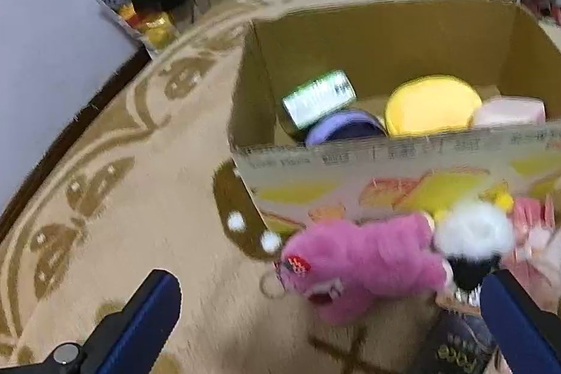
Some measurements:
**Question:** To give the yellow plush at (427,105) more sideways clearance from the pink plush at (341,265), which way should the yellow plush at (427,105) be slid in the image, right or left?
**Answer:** right

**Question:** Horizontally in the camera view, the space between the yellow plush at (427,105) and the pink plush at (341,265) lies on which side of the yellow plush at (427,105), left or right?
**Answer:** left

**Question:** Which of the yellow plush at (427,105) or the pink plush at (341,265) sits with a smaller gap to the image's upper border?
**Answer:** the yellow plush

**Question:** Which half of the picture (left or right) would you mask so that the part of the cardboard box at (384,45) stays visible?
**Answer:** left

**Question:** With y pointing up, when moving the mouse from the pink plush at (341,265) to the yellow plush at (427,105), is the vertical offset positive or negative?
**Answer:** positive

